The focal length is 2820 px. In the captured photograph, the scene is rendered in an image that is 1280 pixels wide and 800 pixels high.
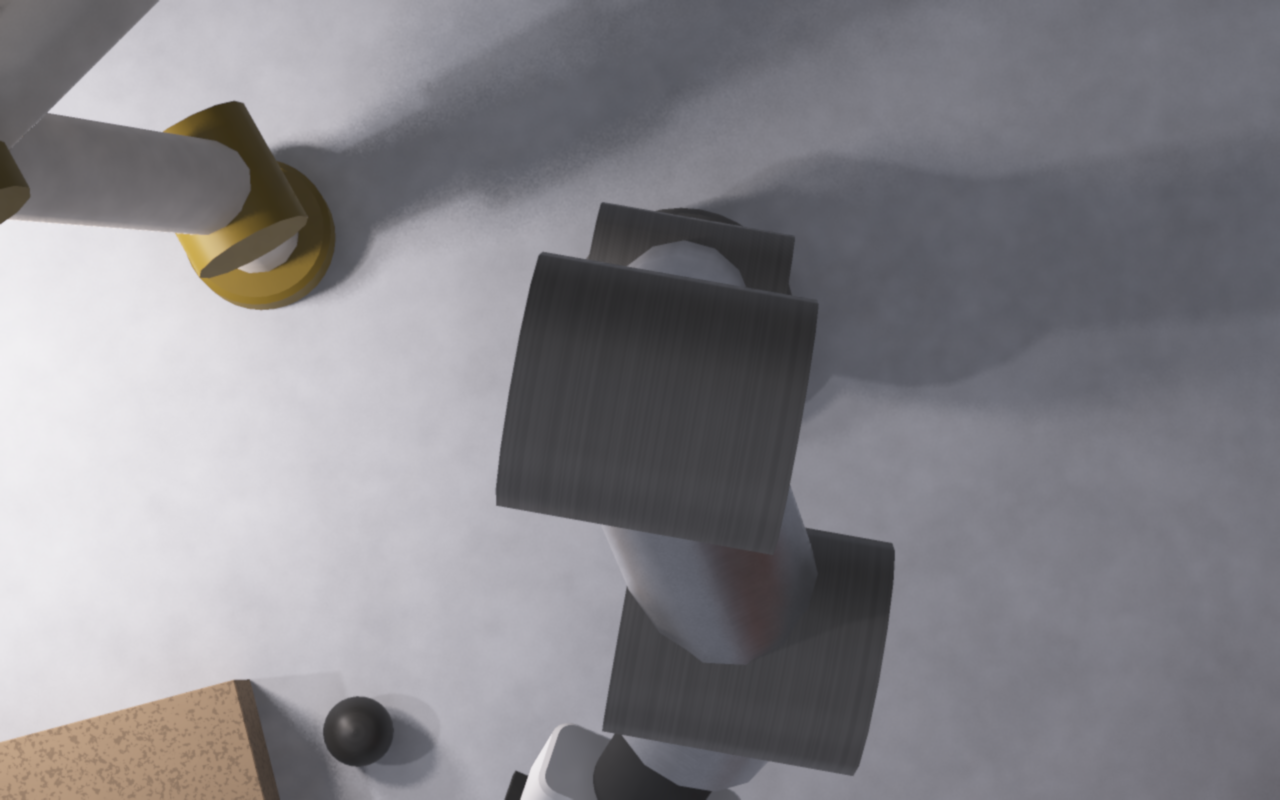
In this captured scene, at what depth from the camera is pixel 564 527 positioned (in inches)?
68.67

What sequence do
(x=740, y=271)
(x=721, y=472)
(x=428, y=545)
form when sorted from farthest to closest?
(x=428, y=545)
(x=740, y=271)
(x=721, y=472)

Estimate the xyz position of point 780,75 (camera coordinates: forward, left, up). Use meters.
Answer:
(1.772, -0.088, 0.204)

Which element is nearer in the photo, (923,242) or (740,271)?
(740,271)

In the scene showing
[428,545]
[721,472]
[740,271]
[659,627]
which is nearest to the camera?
[721,472]

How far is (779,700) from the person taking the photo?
4.039 feet

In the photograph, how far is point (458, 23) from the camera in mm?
1775

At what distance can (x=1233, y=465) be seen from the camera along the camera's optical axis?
1.748 meters

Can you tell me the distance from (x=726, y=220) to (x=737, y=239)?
10.0 cm

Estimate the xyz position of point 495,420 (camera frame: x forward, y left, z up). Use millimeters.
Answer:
(1751, 90, -13)

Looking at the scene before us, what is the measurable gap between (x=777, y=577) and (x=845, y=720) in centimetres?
7.7

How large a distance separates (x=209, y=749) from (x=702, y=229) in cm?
42.2

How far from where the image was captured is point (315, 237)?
172.7 centimetres

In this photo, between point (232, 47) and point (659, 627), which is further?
point (232, 47)

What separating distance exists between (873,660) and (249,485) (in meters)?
0.627

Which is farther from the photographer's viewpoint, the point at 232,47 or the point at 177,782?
the point at 232,47

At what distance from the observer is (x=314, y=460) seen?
5.736 ft

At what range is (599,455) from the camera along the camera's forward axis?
3.652 feet

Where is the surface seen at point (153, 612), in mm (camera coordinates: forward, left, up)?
(1739, 300, -131)

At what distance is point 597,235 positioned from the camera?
162.0cm

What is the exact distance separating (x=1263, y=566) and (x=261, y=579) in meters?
0.620

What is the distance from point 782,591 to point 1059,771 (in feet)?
1.887

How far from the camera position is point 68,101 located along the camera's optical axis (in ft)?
5.808
